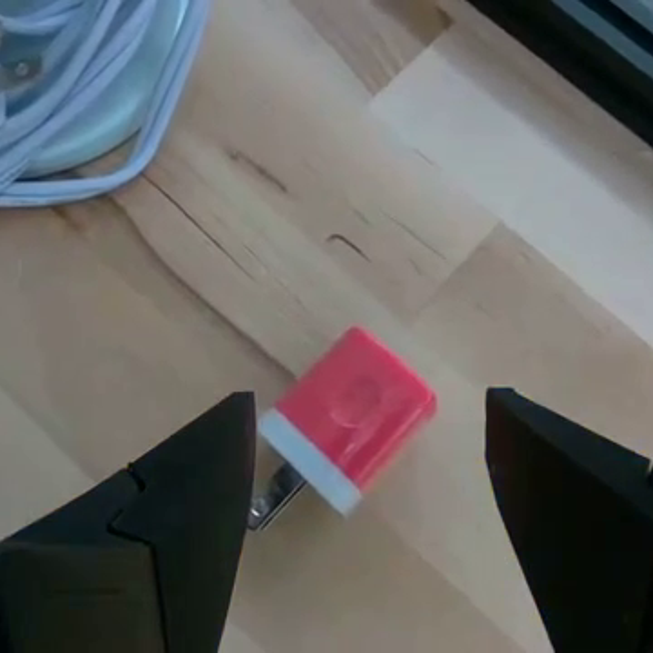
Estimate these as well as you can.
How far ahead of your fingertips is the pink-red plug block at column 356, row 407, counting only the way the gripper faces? 20 millimeters
